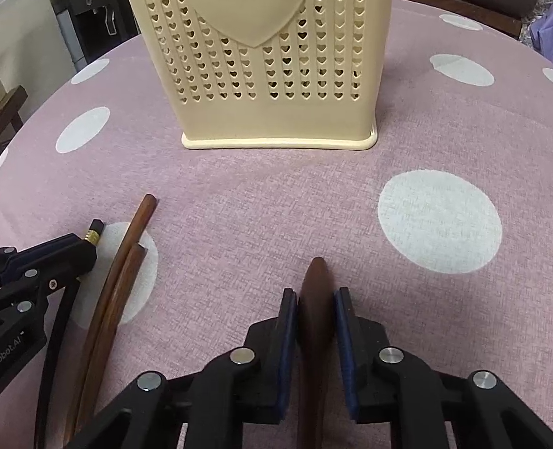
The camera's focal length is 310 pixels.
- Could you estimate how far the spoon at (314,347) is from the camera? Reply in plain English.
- The spoon at (314,347) appears at a camera distance of 10.8 centimeters.
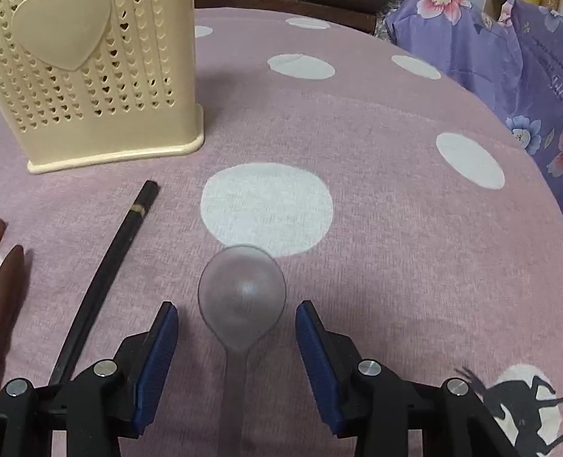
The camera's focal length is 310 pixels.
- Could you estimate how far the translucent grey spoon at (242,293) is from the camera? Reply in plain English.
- The translucent grey spoon at (242,293) appears at a camera distance of 13.1 centimeters.
